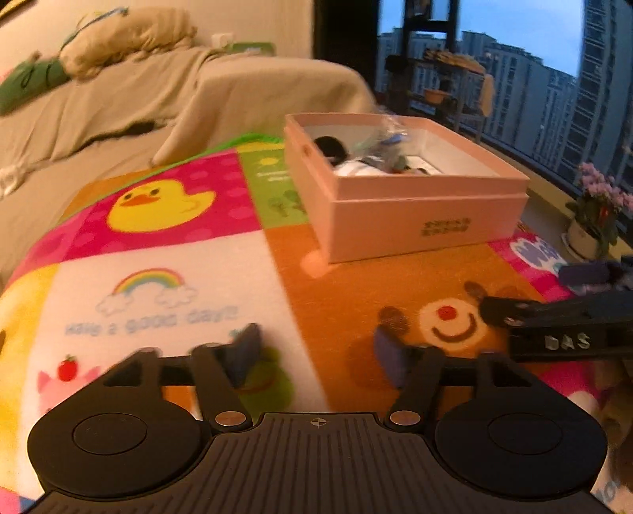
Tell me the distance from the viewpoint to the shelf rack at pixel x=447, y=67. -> 1707 millimeters
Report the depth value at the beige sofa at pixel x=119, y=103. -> 711 millimeters
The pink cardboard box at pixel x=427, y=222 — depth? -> 211 millimeters
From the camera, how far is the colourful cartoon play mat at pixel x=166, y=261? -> 207 millimeters
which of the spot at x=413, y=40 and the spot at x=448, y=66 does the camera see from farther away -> the spot at x=413, y=40
